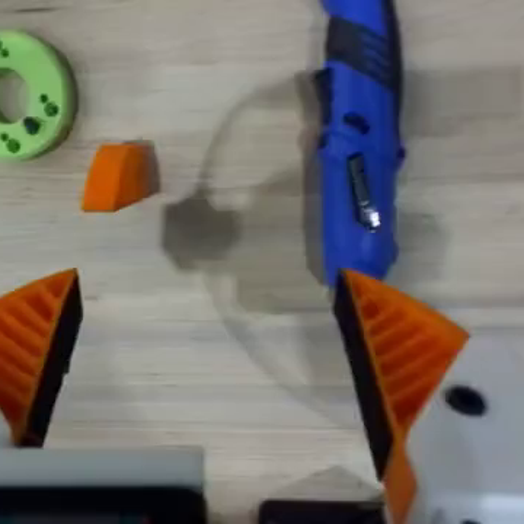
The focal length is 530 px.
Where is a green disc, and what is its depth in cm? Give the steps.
Position in the image: (3, 51)
Edge pixels: (10, 31), (10, 159)
Apparent size = 159 − 31 = 128 px
Actual size ≈ 8.5 cm
Distance from the camera = focal length × actual size / apparent size = 530 × 8.5 / 128 = 35.2 cm
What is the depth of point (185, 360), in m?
0.410
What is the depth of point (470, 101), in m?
0.351
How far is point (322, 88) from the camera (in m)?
0.336
